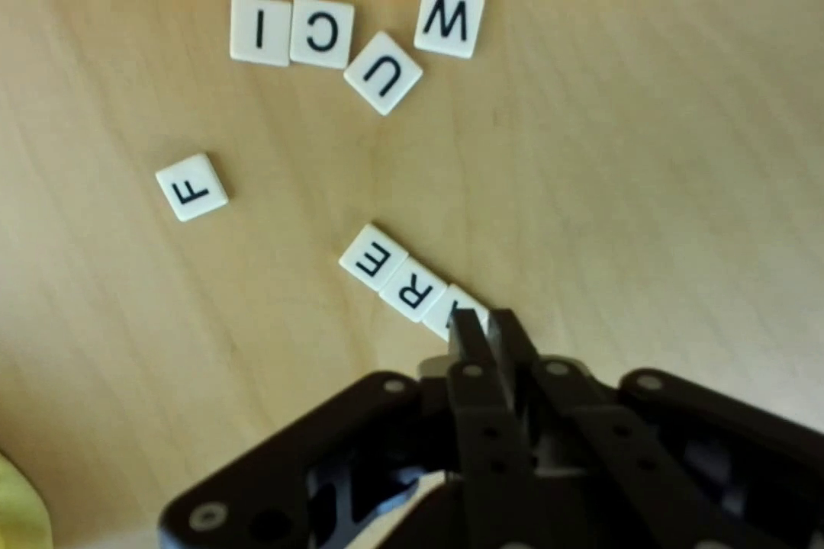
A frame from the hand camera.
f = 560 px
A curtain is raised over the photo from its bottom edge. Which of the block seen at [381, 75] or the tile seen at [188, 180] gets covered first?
The tile
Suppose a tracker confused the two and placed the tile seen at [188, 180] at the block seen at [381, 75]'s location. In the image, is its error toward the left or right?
Right
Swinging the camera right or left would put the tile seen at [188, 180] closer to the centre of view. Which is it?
Left
